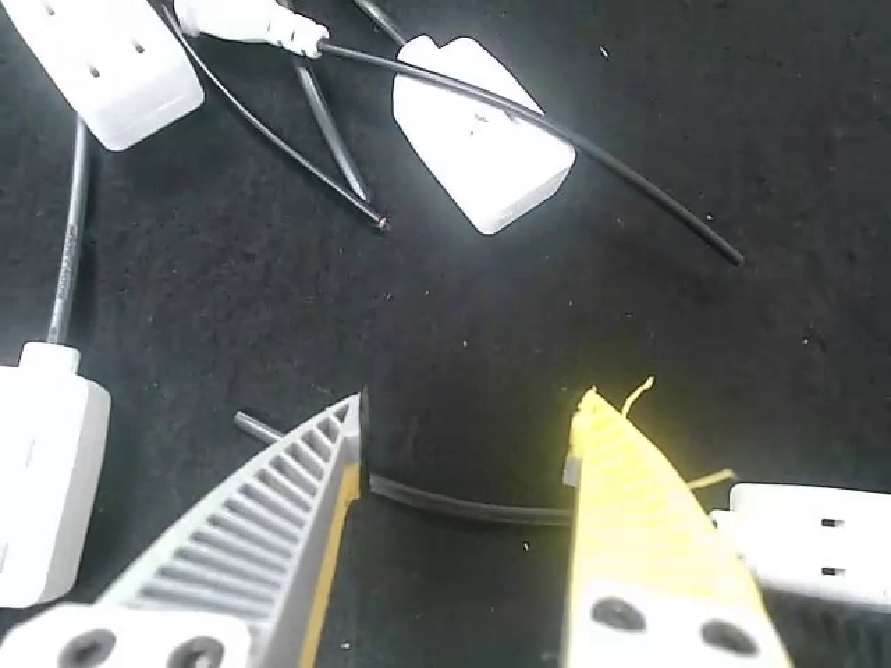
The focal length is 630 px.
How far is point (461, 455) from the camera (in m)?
0.167
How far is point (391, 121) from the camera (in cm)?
18.5
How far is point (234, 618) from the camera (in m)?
0.073
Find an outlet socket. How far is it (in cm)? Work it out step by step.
Pixel: (816, 535)
Endpoints: (797, 595), (808, 486)
Span in pixels = sqrt((808 - 797)**2 + (595 - 486)**2) = 110 px
True span ~ 2.7 cm
Depth = focal length * true span / span in pixels = 630 * 2.7 / 110 = 15.5 cm
